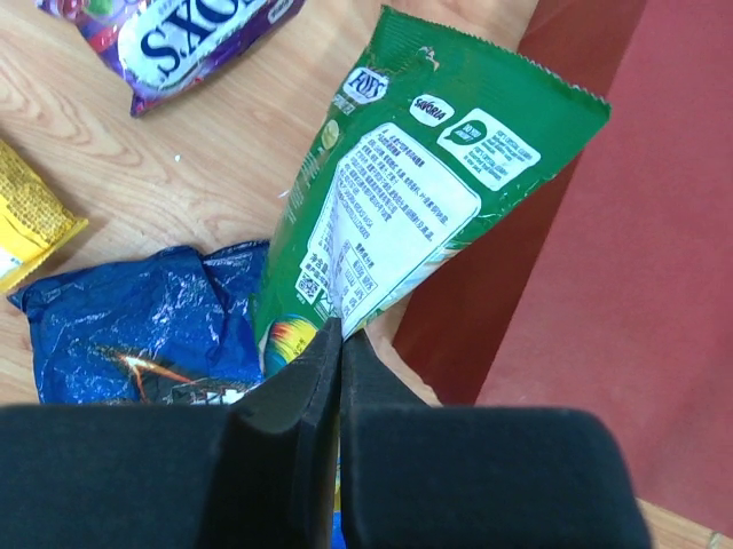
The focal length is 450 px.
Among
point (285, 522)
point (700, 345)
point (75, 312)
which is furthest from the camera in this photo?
point (75, 312)

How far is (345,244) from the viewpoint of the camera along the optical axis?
0.137 metres

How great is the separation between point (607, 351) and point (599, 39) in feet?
0.451

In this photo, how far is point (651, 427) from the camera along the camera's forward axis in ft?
0.630

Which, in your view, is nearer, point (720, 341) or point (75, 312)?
point (720, 341)

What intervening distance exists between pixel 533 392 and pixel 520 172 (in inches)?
4.36

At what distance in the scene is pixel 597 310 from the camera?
0.608 ft

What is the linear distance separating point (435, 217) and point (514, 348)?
0.091 m

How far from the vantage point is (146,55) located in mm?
218

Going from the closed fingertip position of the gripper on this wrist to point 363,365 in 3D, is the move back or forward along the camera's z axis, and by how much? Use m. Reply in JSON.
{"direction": "back", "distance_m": 0.049}

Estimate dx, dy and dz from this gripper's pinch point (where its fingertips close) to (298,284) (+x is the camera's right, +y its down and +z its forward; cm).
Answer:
(-1.8, -1.5, 2.2)

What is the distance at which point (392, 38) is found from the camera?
183 millimetres

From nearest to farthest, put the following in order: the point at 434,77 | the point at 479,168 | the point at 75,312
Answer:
the point at 479,168
the point at 434,77
the point at 75,312

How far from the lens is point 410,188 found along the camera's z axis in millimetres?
128

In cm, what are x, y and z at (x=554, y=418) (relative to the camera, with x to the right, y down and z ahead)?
(1.4, 1.1, 3.3)

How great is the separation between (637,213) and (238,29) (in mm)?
215

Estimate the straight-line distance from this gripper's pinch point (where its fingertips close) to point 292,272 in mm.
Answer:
38

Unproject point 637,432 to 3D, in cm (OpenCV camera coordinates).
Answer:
(11.9, 7.0, 19.2)

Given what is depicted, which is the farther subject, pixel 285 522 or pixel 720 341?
pixel 720 341

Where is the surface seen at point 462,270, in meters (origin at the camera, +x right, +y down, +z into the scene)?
(0.054, -0.001, 0.242)

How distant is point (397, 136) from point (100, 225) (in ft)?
0.663

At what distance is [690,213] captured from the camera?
7.28 inches

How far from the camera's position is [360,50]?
271 mm

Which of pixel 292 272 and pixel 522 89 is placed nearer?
pixel 522 89

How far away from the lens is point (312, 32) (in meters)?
0.265

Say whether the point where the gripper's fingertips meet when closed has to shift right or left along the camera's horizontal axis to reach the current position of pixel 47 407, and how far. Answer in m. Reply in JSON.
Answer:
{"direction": "left", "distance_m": 0.017}

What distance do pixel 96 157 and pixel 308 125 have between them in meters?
0.123
